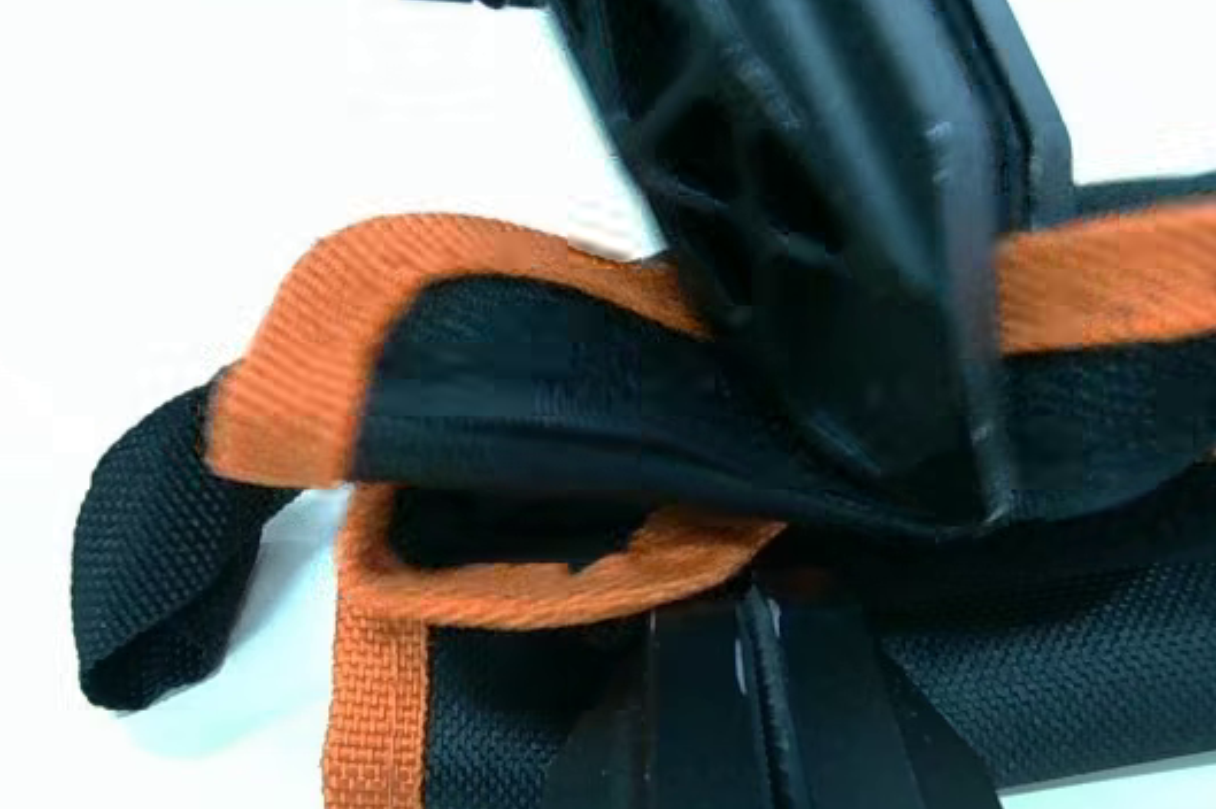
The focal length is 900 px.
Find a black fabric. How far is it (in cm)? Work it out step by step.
Pixel: (168, 532)
Endpoints: (80, 514), (245, 586)
Size in the image = √((245 − 80)² + (586 − 514)²) = 180 px
True size ≈ 1.9 cm
Distance = focal length × true size / size in the image = 900 × 1.9 / 180 = 9.5 cm
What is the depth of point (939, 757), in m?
0.07
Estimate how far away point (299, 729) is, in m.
0.10
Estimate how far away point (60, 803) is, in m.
0.09
